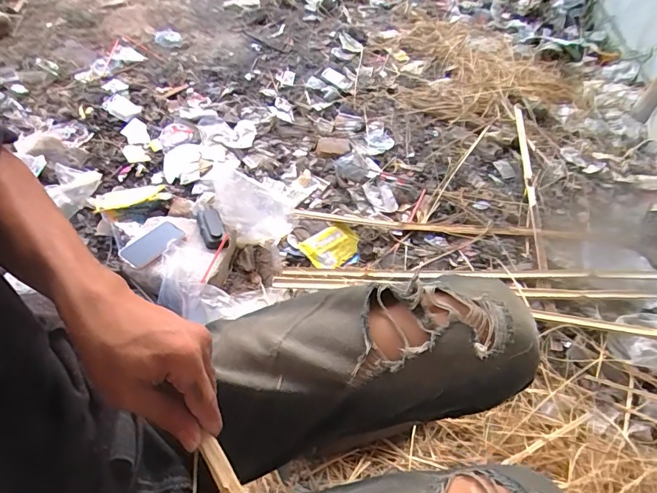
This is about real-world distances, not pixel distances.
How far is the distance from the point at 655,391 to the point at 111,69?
1.681m

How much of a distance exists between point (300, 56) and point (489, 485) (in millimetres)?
1448

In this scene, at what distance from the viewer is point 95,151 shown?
114.9 cm

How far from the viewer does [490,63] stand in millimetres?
1509

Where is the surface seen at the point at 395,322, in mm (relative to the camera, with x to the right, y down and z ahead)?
(59, 68, 374)

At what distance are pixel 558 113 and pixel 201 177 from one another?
1198 millimetres

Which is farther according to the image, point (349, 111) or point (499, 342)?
point (349, 111)

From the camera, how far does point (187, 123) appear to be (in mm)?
1250

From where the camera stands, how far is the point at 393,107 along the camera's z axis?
1.360 metres

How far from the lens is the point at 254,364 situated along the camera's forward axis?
39.1 centimetres

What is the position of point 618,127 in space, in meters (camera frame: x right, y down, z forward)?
(0.984, -0.405, 1.427)

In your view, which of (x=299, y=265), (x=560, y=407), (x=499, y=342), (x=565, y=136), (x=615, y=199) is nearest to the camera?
(x=499, y=342)

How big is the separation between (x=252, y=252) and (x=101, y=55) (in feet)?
3.017

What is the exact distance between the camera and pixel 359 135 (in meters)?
1.266

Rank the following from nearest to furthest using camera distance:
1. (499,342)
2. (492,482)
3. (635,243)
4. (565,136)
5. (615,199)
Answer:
(492,482)
(499,342)
(635,243)
(615,199)
(565,136)

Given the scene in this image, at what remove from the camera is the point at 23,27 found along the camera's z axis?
140.0 cm

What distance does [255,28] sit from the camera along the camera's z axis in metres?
1.516

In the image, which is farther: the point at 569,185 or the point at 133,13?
the point at 133,13

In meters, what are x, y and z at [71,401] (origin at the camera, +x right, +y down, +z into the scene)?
(-0.225, 0.136, 0.368)

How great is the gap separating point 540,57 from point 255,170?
47.12 inches

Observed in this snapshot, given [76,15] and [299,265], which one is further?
[76,15]

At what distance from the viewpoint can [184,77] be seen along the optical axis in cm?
137.7

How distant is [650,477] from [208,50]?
1.616m
